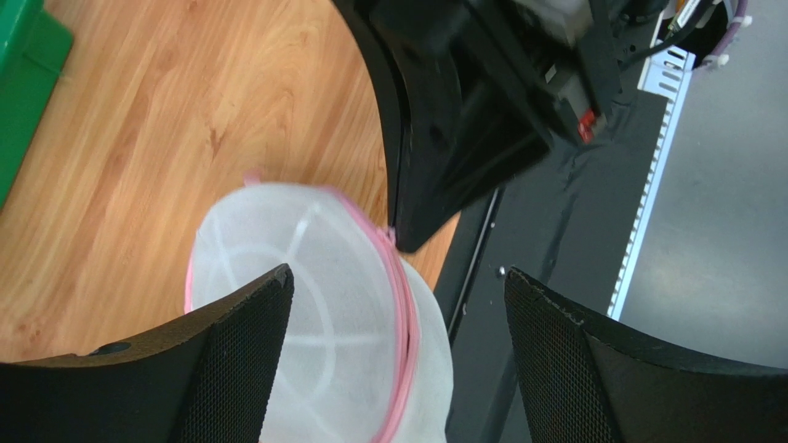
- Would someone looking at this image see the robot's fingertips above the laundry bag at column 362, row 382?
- Yes.
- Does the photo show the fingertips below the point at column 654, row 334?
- No.
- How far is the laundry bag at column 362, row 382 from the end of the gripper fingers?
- 7.4cm.
